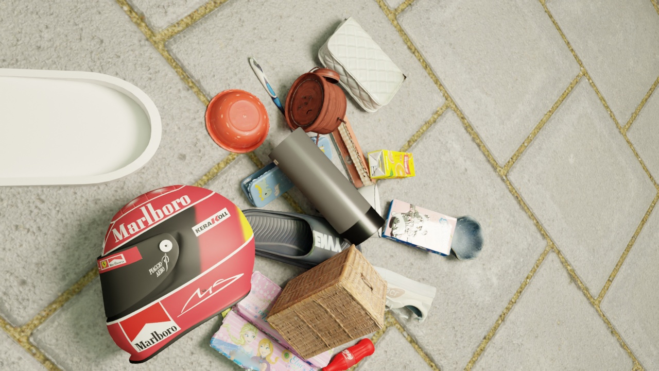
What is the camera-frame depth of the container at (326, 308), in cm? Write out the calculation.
Edge pixels: (278, 332), (380, 275)
True span across the line of sight ~ 21.1 cm
Span in the image = sqrt((380 - 278)**2 + (332 - 275)**2) = 117 px
Focal length ~ 470 px
Depth = focal length * true span / span in the image = 470 * 21.1 / 117 = 84.8 cm
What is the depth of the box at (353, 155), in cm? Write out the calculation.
Edge pixels: (344, 117), (374, 184)
True span across the line of sight ~ 16.2 cm
Span in the image = sqrt((374 - 344)**2 + (184 - 117)**2) = 73 px
Depth = focal length * true span / span in the image = 470 * 16.2 / 73 = 104.3 cm
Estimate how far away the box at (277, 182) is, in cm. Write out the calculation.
Edge pixels: (245, 196), (330, 145)
True span across the line of sight ~ 20.1 cm
Span in the image = sqrt((330 - 245)**2 + (196 - 145)**2) = 99 px
Depth = focal length * true span / span in the image = 470 * 20.1 / 99 = 95.4 cm
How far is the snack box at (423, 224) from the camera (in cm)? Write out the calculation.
Edge pixels: (387, 217), (452, 238)
True span across the line of sight ~ 15.5 cm
Span in the image = sqrt((452 - 387)**2 + (238 - 217)**2) = 68 px
Depth = focal length * true span / span in the image = 470 * 15.5 / 68 = 107.1 cm
